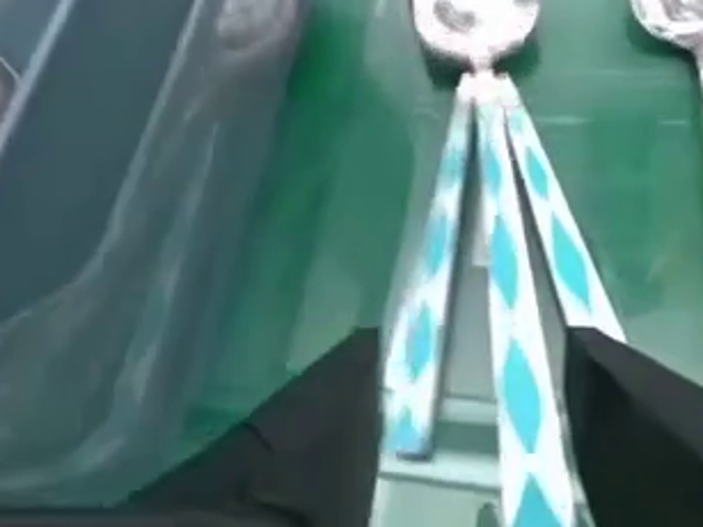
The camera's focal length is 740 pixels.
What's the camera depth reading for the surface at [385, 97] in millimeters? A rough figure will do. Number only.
248
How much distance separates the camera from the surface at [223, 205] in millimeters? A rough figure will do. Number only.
211
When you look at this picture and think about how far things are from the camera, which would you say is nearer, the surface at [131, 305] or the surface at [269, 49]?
surface at [131, 305]
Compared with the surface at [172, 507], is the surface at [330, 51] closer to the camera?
No
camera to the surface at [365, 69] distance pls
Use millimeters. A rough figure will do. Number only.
256
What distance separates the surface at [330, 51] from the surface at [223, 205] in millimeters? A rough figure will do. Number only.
84
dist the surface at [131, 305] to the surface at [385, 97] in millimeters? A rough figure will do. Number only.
119
